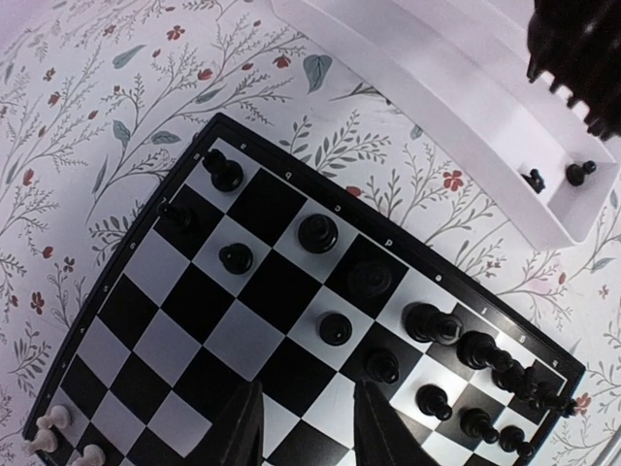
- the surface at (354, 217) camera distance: 16.8 centimetres
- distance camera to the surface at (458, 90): 19.7 centimetres
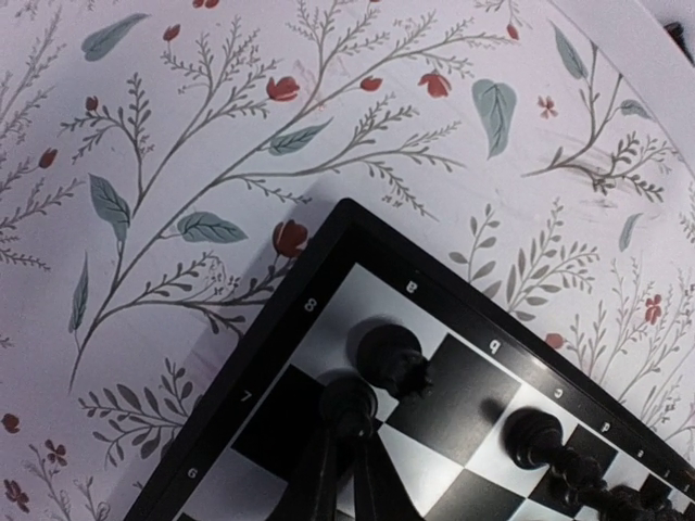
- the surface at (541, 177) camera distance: 12.5 centimetres
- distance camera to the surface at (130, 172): 11.3 centimetres
